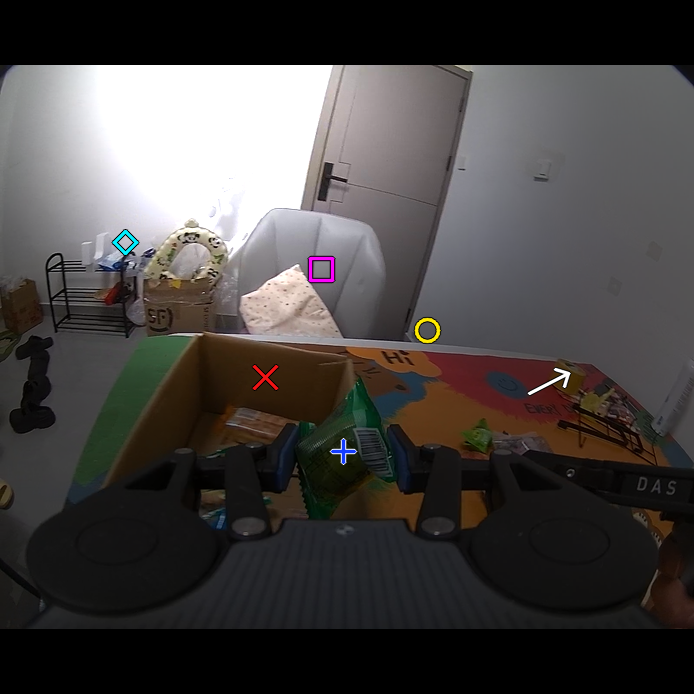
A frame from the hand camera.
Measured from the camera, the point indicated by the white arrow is fifty-seven centimetres away.
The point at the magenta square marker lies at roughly one hundred seven centimetres from the camera.
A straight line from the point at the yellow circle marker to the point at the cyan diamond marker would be one hundred ninety-nine centimetres long.
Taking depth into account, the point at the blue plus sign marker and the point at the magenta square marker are one hundred centimetres apart.
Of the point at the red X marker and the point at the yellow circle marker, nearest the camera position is the point at the red X marker.
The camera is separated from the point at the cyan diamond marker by one hundred fifty-five centimetres.
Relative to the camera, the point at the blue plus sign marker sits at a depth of thirteen centimetres.
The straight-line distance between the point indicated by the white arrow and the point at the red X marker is sixty-one centimetres.
